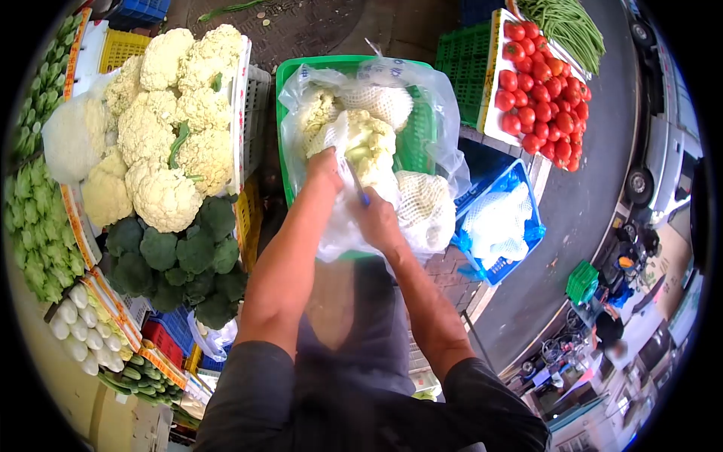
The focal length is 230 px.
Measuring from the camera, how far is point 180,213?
15.22 inches

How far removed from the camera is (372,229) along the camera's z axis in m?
0.41

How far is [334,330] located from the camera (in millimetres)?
1413

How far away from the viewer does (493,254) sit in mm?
936

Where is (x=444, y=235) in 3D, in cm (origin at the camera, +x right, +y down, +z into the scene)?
(24.3, 4.8, 60.6)

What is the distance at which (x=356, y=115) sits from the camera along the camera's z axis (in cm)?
56.0

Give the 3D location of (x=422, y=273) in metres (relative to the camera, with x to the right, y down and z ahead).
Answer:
(0.117, 0.100, 0.391)

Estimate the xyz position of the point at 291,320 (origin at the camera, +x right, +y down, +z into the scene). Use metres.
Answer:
(-0.091, 0.146, 0.296)

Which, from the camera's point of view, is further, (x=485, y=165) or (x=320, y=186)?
(x=485, y=165)

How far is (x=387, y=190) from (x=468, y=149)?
0.62m

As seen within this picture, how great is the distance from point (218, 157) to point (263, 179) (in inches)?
15.98

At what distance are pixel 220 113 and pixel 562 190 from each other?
230.2cm

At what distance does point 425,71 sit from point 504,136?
0.36m

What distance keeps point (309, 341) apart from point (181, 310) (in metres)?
1.07

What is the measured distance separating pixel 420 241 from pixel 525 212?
0.65 m

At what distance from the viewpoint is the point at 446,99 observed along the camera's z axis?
1.322ft

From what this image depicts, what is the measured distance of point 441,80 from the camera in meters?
0.43

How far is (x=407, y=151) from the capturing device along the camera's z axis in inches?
29.19

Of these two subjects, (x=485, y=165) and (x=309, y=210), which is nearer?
(x=309, y=210)

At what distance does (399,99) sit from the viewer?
1.795 feet
